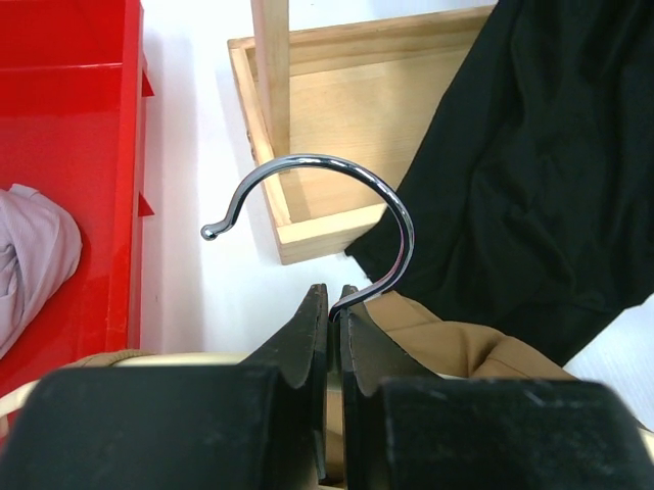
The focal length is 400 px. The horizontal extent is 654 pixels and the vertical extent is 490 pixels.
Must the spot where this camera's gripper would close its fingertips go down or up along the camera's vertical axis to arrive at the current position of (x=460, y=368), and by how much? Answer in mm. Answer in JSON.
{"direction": "down", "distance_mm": 79}

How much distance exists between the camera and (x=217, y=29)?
48.4 centimetres

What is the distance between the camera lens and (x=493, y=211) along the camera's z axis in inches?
13.78

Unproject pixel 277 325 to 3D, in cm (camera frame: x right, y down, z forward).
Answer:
(-4.8, 6.9, 34.6)

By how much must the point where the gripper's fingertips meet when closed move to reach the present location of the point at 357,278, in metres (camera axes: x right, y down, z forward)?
(0.022, 0.011, 0.219)

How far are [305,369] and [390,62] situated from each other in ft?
1.552

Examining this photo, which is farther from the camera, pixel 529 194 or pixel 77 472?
pixel 529 194

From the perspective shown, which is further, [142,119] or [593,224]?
[142,119]

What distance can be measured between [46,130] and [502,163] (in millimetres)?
444

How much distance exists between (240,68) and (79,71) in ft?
0.640

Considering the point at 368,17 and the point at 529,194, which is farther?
the point at 368,17

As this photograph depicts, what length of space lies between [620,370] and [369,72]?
0.397 meters

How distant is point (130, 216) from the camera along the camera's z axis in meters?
0.290

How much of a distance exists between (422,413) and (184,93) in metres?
0.479

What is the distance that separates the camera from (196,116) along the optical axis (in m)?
0.429

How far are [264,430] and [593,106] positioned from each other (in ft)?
1.397

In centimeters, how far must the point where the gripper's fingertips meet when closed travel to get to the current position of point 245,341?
21.2

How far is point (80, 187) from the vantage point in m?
0.380

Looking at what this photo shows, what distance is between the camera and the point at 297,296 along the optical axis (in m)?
0.357

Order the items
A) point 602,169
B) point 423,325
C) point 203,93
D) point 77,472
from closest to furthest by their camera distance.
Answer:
point 77,472
point 423,325
point 602,169
point 203,93

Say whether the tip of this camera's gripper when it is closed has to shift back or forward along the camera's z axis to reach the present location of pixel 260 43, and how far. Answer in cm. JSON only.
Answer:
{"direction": "forward", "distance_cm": 12.7}

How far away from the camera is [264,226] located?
38.2 cm

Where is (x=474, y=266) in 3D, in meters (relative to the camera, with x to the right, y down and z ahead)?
(0.125, 0.019, 0.350)

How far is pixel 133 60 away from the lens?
353 mm

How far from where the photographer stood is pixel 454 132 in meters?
0.350

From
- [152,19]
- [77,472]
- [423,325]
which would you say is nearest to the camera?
[77,472]

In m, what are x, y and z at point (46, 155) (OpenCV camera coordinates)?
(-0.283, -0.089, 0.391)
